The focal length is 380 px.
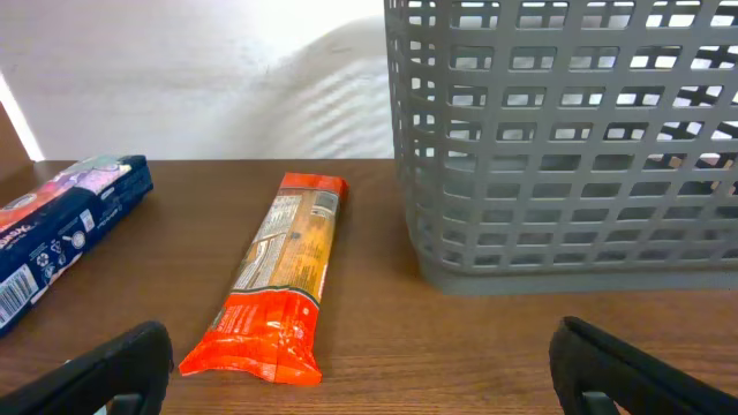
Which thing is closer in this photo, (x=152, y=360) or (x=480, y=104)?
(x=152, y=360)

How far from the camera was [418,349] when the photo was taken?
0.30m

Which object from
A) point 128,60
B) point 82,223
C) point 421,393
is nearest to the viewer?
point 421,393

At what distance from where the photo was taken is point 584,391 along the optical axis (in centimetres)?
8.3

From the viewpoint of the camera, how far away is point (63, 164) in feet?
2.00

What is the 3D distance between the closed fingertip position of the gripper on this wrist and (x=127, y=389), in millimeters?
53

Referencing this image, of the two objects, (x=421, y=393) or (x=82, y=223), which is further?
(x=82, y=223)

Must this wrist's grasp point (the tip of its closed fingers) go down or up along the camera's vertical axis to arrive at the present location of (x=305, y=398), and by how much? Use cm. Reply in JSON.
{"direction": "down", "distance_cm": 9.9}

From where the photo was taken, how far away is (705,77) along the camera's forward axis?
21.2cm

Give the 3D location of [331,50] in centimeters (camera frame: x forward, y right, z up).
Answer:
(54.0, -5.5, 23.0)

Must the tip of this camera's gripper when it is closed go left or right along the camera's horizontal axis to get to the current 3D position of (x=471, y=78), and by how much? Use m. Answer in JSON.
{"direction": "right", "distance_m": 0.060}

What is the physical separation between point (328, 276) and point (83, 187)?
0.28m

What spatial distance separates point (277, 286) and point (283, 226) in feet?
0.31

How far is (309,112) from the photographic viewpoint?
588 millimetres

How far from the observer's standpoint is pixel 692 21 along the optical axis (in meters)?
0.20

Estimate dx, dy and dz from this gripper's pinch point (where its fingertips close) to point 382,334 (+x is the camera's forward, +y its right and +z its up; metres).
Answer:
(0.214, 0.012, -0.070)

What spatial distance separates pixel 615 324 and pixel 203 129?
600 mm

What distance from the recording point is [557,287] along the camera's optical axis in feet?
1.12

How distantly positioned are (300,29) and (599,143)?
17.09 inches

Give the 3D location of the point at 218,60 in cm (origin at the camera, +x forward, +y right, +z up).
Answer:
(54.7, -22.2, 21.8)

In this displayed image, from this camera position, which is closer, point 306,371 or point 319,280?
point 306,371

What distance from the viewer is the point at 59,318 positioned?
321 millimetres

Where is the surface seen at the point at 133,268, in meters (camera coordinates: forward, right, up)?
(0.381, -0.242, -0.061)

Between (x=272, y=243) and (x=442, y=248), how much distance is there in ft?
0.53

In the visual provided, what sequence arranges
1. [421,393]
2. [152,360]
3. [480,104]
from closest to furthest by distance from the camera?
[152,360]
[480,104]
[421,393]

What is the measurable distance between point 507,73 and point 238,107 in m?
0.48

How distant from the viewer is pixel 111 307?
333 mm
